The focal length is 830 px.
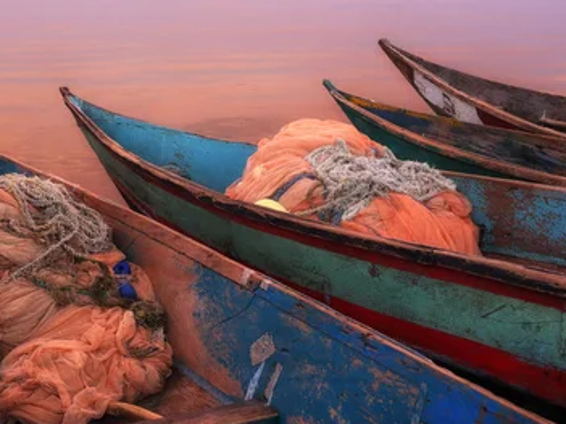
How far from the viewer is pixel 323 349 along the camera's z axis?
3046mm

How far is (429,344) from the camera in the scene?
151 inches

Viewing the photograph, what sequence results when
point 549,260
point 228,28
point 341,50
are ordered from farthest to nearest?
point 228,28 > point 341,50 > point 549,260

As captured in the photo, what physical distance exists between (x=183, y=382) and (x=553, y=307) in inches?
60.2

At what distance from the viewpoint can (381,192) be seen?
14.7 ft

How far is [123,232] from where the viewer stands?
402cm

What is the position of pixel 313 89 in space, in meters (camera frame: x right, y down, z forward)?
(0.47, -1.91, 12.96)

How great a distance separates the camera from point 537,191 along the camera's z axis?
15.2ft

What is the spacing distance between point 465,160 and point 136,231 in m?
2.46

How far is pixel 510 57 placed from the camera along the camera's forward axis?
1786 cm

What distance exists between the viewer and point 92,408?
10.3 feet

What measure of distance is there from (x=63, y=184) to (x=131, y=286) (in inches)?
37.0

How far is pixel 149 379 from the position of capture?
338 cm

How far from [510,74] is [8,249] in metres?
13.5

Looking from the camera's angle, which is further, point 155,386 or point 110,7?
point 110,7

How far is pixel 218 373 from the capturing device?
11.3 ft

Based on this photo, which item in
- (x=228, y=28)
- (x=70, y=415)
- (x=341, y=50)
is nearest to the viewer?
(x=70, y=415)

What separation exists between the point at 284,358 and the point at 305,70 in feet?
39.8

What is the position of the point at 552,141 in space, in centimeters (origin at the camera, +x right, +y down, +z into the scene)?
(185, -49, 583)

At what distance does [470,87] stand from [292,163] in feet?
12.3

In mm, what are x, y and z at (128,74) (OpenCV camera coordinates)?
(-2653, -2351, 14095)

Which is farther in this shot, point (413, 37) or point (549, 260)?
point (413, 37)

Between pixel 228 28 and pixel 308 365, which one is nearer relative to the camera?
pixel 308 365
